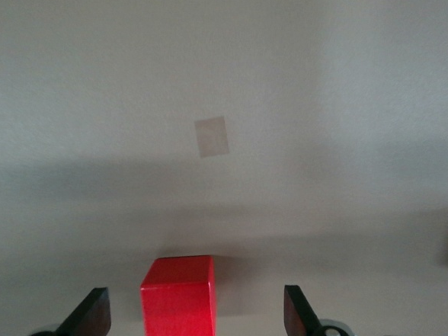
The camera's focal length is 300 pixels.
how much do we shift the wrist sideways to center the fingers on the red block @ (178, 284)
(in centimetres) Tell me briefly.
The lateral offset of the red block @ (178, 284) from the gripper fingertips is 1.6 centimetres left.

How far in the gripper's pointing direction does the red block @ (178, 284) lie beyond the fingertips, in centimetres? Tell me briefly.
Along the tool axis, the red block @ (178, 284) sits beyond the tool tip by 3.7 centimetres.

